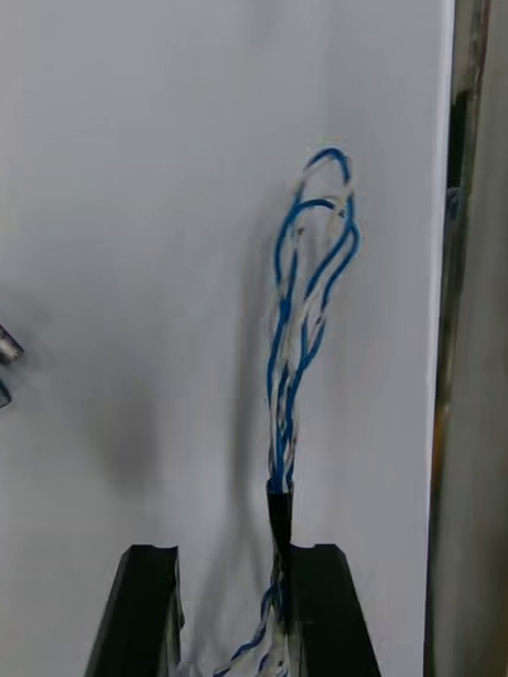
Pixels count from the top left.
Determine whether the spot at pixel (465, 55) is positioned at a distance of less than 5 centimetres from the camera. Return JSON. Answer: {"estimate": false}
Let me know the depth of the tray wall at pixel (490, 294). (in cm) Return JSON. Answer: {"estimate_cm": 10.3}
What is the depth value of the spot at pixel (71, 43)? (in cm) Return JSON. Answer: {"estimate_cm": 8.8}
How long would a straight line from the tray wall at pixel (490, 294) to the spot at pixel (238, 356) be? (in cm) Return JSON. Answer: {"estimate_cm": 5.4}
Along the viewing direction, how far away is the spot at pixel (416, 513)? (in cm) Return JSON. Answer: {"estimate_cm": 13.3}
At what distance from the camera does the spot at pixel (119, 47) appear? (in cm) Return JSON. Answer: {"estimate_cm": 9.0}
